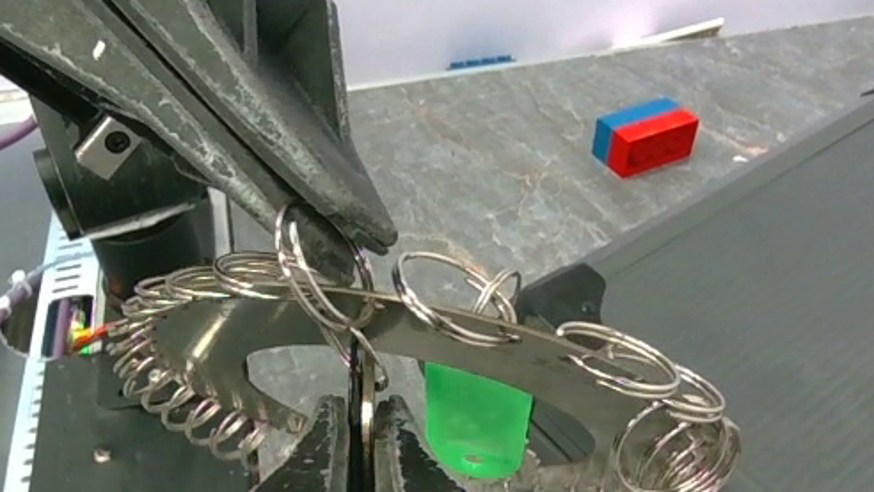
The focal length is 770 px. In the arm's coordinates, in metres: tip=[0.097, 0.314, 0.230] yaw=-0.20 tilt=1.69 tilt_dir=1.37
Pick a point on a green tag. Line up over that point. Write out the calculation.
Green tag: at (478, 411)
Spot straight below the gripper: (364, 410)
Gap right in the image ≈ 0.022 m
Gap up in the image ≈ 0.001 m
Image right, in the arm's axes = (cos(yaw), sin(yaw)) = (cos(-0.20), sin(-0.20)) = (0.980, -0.199)
Image up, in the arm's axes = (-sin(yaw), cos(yaw)) = (0.199, 0.980)
Move = gap right * image right + gap up * image up = 0.022 * (0.980, -0.199) + 0.001 * (0.199, 0.980) = (0.022, -0.003) m
New position = tip + move = (0.097, 0.314) + (0.022, -0.003) = (0.119, 0.311) m
Length of the move = sqrt(0.022^2 + (-0.003)^2) = 0.022 m
Lined up before moving (within 0.02 m)? 0.022 >= 0.02, so no
